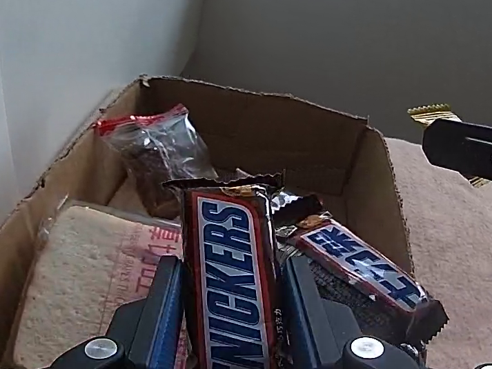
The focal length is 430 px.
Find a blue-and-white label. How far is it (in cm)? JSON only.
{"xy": [232, 286], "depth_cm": 10.7}
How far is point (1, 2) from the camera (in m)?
0.19
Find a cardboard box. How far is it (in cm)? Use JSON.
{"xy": [328, 152], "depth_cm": 29.2}
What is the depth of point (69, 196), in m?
0.21
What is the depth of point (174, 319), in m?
0.10
